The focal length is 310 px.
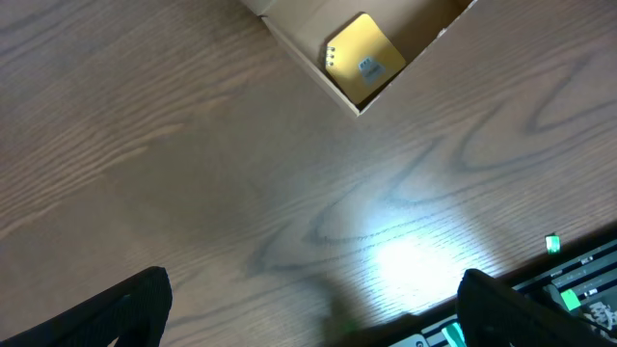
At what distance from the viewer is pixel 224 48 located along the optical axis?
402mm

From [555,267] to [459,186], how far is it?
152 millimetres

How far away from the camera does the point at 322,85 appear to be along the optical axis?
1.263 feet

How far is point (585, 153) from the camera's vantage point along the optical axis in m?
0.381

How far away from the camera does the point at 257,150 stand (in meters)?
0.415

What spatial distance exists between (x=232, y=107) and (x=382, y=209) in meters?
0.237

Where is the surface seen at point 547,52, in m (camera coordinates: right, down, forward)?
(0.283, -0.146, 0.371)

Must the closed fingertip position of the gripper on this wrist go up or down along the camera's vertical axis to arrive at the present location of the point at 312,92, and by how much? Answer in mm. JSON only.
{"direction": "up", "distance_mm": 138}

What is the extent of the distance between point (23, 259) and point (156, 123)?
299 mm

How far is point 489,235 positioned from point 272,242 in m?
0.285

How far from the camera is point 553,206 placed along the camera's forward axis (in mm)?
391

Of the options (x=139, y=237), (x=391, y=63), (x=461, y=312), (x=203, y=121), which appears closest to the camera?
(x=461, y=312)

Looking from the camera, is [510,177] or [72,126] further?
[72,126]

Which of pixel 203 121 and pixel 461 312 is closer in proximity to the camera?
pixel 461 312

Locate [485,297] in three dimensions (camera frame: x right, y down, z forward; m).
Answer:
(0.045, 0.032, 0.080)

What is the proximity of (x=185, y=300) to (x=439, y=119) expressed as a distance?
0.428m

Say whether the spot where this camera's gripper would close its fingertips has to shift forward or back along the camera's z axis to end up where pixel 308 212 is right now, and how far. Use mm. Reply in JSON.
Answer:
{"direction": "forward", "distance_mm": 324}

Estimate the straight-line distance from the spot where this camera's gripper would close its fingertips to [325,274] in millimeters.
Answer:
348

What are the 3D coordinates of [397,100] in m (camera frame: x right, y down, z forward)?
(0.109, -0.092, 0.392)

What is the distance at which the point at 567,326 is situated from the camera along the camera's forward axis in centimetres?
6.1

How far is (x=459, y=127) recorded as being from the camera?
1.280ft

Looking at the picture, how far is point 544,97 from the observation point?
1.238ft

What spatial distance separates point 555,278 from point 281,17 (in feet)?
1.544

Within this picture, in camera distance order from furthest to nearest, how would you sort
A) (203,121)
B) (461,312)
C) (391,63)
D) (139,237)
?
1. (139,237)
2. (203,121)
3. (391,63)
4. (461,312)

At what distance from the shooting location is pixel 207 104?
1.353ft

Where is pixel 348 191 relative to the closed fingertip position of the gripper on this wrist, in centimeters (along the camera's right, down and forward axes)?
(5.0, -1.1, 31.6)

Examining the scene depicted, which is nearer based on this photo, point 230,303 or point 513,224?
point 513,224
